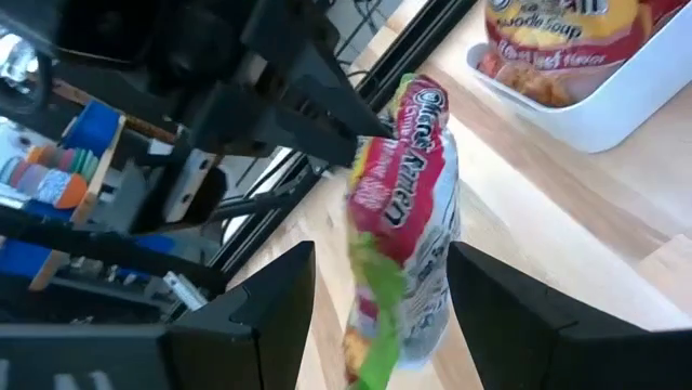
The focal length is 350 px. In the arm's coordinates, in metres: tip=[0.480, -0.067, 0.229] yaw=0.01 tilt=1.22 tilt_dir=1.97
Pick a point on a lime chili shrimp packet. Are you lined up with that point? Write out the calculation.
Lime chili shrimp packet: pixel (402, 216)
Spot straight below the gripper: (610, 378)
Error right in the image ≈ -0.001 m
Error up in the image ≈ 0.023 m
Image right, in the arm's axes = (cos(yaw), sin(yaw)) = (cos(0.01), sin(0.01)) = (1.000, 0.010)
Image up, in the arm's axes = (-sin(yaw), cos(yaw)) = (-0.010, 1.000)
Move = error right × image right + error up × image up = -0.001 × (1.000, 0.010) + 0.023 × (-0.010, 1.000) = (-0.001, 0.023) m
Goal = tip + move = (0.480, -0.067) + (-0.001, 0.023) = (0.479, -0.044) m
Length of the move = √((-0.001)² + 0.023²) = 0.023 m
Lined up (within 0.02 m)? 0.023 ≥ 0.02, so no
